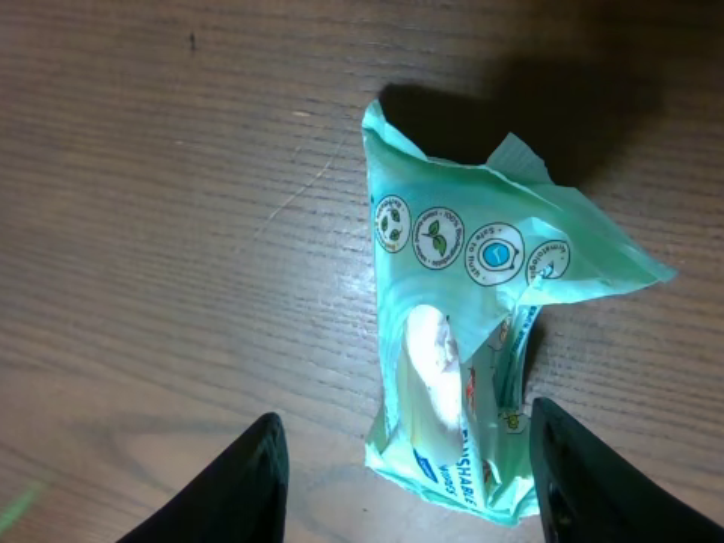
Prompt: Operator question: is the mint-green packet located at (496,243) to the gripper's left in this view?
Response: no

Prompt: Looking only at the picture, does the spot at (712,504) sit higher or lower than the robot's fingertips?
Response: lower

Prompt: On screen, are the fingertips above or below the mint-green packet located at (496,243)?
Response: below

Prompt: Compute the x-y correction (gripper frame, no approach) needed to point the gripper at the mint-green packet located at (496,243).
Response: 22 mm to the right, 33 mm up

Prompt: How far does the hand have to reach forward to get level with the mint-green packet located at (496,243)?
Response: 26 mm

